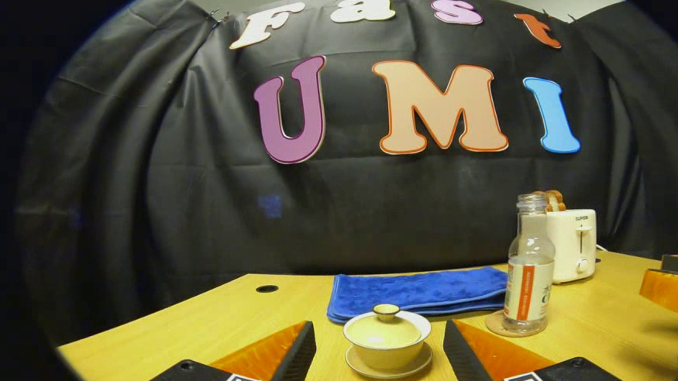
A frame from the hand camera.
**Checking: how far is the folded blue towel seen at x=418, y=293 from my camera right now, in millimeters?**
345mm.

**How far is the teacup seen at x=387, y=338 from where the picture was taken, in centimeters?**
16.8cm.

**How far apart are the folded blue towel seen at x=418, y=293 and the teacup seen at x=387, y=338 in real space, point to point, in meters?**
0.202m.

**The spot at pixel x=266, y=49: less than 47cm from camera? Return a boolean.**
False

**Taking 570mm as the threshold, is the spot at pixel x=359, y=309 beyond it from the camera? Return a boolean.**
False

